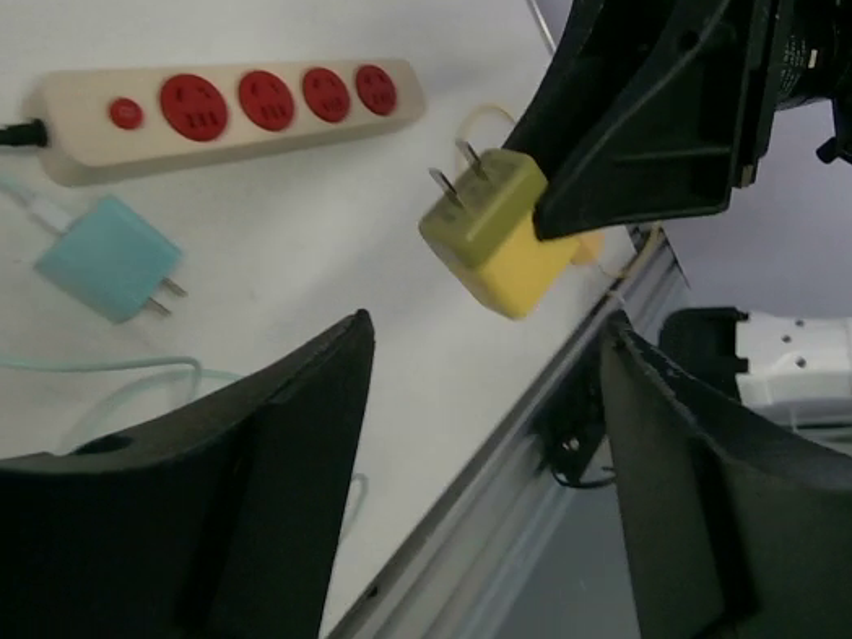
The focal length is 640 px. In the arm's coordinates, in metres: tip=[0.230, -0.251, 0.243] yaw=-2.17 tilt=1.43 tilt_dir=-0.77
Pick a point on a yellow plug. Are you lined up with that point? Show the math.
Yellow plug: at (478, 228)
Spot straight below the gripper: (103, 438)
Gap right in the picture: about 0.019 m
Gap up in the picture: about 0.043 m
Picture right, in the arm's axes = (cos(yaw), sin(yaw)) = (cos(-2.17), sin(-2.17)) = (-0.564, -0.826)
Picture up, in the arm's axes = (-sin(yaw), cos(yaw)) = (0.826, -0.564)
Move = gap right * picture right + gap up * picture up = 0.019 * (-0.564, -0.826) + 0.043 * (0.826, -0.564) = (0.025, -0.040) m
Goal = tip + move = (0.230, -0.251) + (0.025, -0.040) = (0.255, -0.291) m
Length of the move = sqrt(0.025^2 + (-0.040)^2) = 0.047 m
Lined up (within 0.02 m)? 0.047 >= 0.02, so no
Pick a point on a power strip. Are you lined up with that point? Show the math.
Power strip: at (147, 121)
Spot straight below the gripper: (103, 438)
Gap right in the picture: about -0.032 m (measured in the arm's xy plane; from this camera angle, the point appears right of the landing spot)
Gap up in the picture: about 0.141 m
Picture right, in the arm's axes = (cos(yaw), sin(yaw)) = (cos(-2.17), sin(-2.17)) = (-0.564, -0.826)
Picture up, in the arm's axes = (-sin(yaw), cos(yaw)) = (0.826, -0.564)
Move = gap right * picture right + gap up * picture up = -0.032 * (-0.564, -0.826) + 0.141 * (0.826, -0.564) = (0.135, -0.053) m
Goal = tip + move = (0.230, -0.251) + (0.135, -0.053) = (0.365, -0.304) m
Length of the move = sqrt(0.135^2 + (-0.053)^2) = 0.145 m
Lined up (within 0.02 m)? 0.145 >= 0.02, so no
